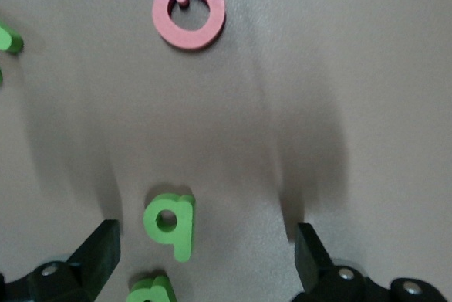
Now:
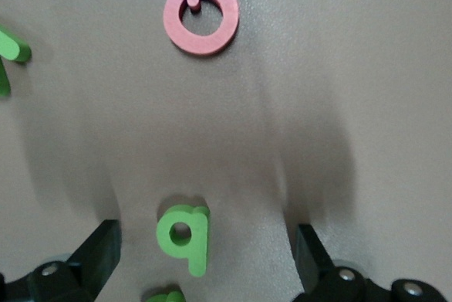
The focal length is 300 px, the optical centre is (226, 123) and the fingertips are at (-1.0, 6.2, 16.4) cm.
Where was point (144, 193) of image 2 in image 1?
[133, 182]
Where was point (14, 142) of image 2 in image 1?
[7, 131]
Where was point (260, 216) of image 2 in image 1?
[244, 205]
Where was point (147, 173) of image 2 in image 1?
[136, 162]
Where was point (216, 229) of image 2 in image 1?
[201, 217]
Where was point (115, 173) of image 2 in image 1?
[104, 162]
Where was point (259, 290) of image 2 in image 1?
[241, 275]
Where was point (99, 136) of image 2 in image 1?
[90, 126]
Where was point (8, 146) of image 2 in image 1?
[1, 134]
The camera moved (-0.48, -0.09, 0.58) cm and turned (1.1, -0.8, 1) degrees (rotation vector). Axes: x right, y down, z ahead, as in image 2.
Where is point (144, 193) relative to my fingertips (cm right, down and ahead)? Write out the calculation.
Same point in image 1: (133, 182)
Lens distortion: small
Corrected for the turn = (133, 182) rotated by (-1.1, 0.8, -1) degrees = (138, 189)
Parallax in x = 138 - 144 = -6 px, too small to triangulate
Depth ≈ 14.8 cm
Right of the camera = (x - centre x) · depth / focal length = (144 - 226) · 14.8 / 300 = -4.0 cm
Down from the camera = (y - centre y) · depth / focal length = (193 - 123) · 14.8 / 300 = 3.5 cm
Offset = (right, down, depth) - fingertips = (-4.0, 3.5, 14.8) - (-1.0, 6.2, 16.4) = (-3.0, -2.7, -1.6) cm
Would the fingertips close on that exact spot? no
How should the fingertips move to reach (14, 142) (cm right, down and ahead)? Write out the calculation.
Same point in image 1: (7, 131)
Lens distortion: small
Corrected for the turn = (7, 131) rotated by (-1.1, 0.8, -1) degrees = (13, 140)
Parallax in y = 140 - 142 = -2 px, too small to triangulate
Depth ≈ 14.8 cm
Right of the camera = (x - centre x) · depth / focal length = (14 - 226) · 14.8 / 300 = -10.5 cm
Down from the camera = (y - centre y) · depth / focal length = (142 - 123) · 14.8 / 300 = 0.9 cm
Offset = (right, down, depth) - fingertips = (-10.5, 0.9, 14.8) - (-1.0, 6.2, 16.4) = (-9.5, -5.3, -1.6) cm
Would the fingertips close on that exact spot? no
